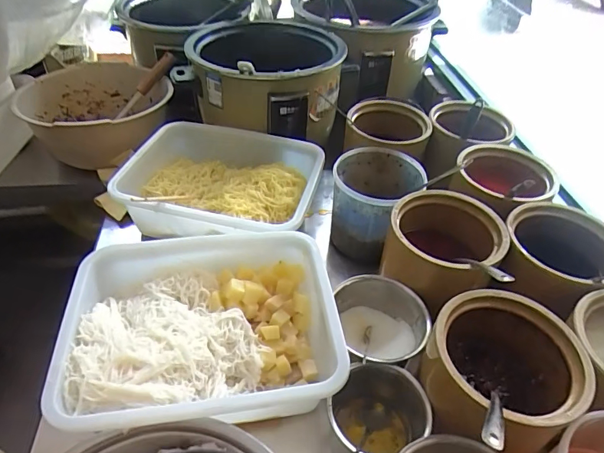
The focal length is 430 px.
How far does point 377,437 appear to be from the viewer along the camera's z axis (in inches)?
21.32

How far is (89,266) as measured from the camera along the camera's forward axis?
24.11 inches

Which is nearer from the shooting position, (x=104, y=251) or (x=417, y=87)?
(x=104, y=251)

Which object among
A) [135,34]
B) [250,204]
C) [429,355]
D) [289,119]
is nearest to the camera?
[429,355]

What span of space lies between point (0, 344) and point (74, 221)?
17.55 inches

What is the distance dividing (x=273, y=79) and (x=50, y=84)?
0.576m

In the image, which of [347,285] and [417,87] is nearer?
[347,285]

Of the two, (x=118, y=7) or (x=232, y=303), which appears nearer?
(x=232, y=303)

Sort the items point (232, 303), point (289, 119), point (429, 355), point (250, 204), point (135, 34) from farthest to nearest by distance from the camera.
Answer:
point (135, 34) > point (289, 119) > point (250, 204) > point (232, 303) > point (429, 355)

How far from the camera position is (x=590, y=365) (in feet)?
1.489

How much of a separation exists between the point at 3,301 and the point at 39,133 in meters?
0.617

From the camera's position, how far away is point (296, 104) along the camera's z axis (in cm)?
85.6

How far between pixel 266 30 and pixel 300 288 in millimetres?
722

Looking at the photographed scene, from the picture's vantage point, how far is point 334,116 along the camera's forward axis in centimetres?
105.7

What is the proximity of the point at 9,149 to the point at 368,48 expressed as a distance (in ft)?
2.699

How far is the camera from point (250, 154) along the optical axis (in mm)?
892

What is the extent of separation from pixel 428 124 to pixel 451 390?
1.739 ft

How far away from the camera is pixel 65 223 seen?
1.236 metres

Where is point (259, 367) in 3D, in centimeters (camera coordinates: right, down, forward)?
(-5.7, 18.8, 57.2)

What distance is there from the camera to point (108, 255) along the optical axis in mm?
620

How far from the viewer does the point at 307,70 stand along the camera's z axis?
33.03 inches

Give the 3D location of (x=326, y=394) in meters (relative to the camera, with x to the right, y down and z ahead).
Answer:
(0.027, 0.186, 0.476)

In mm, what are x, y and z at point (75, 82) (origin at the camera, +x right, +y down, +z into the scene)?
(-550, -348, 1040)
